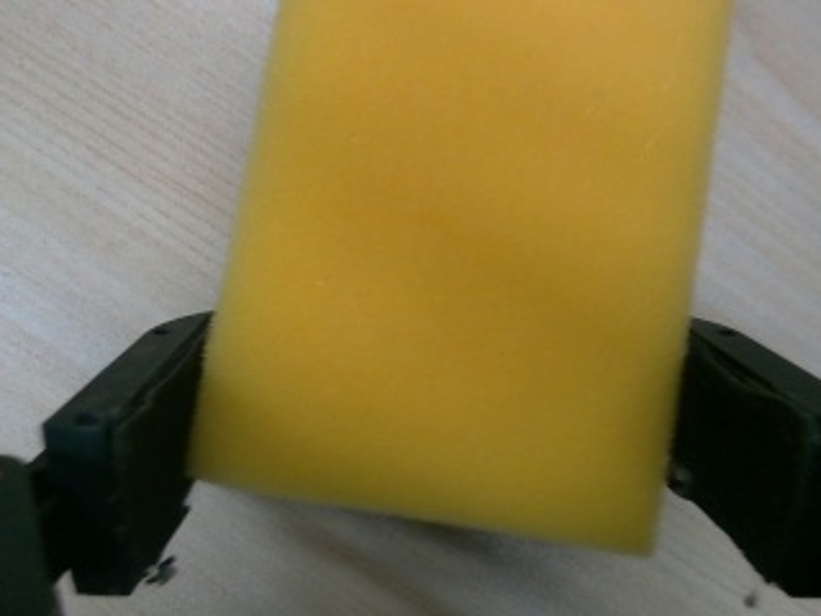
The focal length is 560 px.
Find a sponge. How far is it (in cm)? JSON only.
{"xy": [445, 345], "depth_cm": 7.5}
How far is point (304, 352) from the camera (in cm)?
7.6
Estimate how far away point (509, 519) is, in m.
0.074
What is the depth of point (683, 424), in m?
0.085
